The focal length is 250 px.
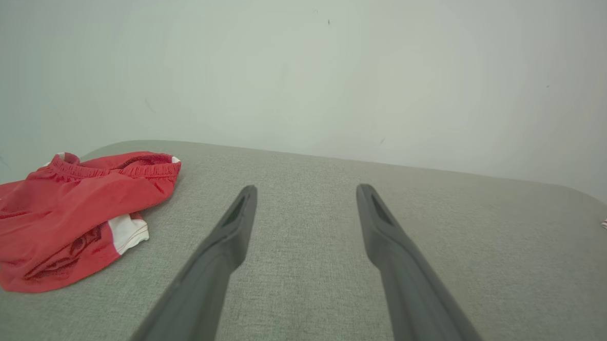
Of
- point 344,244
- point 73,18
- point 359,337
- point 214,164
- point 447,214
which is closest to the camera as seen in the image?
point 359,337

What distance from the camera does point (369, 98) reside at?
601mm

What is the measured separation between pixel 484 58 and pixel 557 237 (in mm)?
433

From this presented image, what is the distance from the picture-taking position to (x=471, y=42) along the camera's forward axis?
0.56 meters

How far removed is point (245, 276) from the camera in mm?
217

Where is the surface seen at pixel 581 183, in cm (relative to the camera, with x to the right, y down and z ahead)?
(84.6, 3.6, 70.9)

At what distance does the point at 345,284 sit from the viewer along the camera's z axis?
0.22 meters

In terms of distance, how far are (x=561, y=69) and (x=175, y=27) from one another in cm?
90.2

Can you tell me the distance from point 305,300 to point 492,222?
292mm

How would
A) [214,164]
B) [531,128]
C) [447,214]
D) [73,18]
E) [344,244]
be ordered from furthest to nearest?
1. [531,128]
2. [73,18]
3. [214,164]
4. [447,214]
5. [344,244]

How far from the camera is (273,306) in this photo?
0.646 feet

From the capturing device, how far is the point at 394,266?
71 millimetres

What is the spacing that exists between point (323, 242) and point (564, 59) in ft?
2.50

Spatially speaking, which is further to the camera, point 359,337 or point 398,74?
point 398,74

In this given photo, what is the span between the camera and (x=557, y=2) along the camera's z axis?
20.53 inches

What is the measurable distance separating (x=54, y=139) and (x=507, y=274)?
37.84 inches

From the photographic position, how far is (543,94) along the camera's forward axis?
603mm

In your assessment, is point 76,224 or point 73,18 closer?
point 76,224

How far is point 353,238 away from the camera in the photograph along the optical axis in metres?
0.27

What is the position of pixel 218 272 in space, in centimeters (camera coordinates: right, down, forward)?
(-2.6, 3.1, 7.3)

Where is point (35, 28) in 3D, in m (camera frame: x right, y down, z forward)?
(-0.587, -0.314, 0.519)

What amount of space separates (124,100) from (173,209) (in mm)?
465
